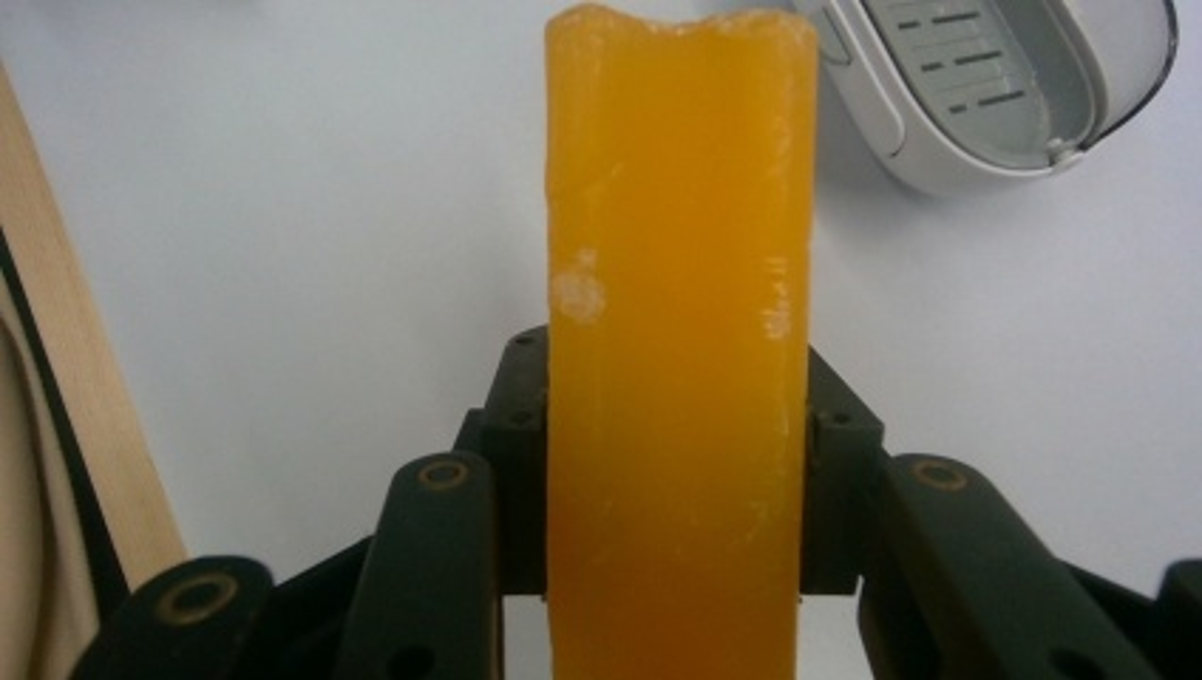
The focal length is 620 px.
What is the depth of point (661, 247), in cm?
7.2
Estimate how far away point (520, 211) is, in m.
0.225
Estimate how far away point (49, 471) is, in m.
0.226
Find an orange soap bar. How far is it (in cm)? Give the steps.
Location: (678, 100)
Edges: (551, 342), (806, 342)
Apparent size = 806 - 551 = 255 px
Real size ≈ 3.1 cm
Distance from the camera = focal length · real size / apparent size = 620 · 3.1 / 255 = 7.5 cm
